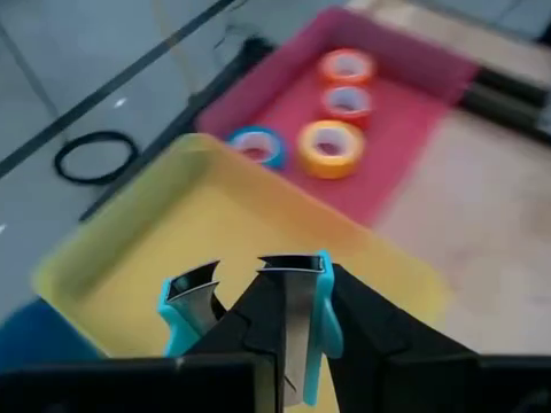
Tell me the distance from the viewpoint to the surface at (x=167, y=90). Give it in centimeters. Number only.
160.0
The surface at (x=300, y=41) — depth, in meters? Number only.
0.441
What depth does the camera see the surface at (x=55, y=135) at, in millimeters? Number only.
1456
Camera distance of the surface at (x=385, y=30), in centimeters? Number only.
45.0
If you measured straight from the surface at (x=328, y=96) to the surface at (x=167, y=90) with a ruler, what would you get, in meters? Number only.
1.335
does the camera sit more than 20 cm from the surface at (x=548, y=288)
yes
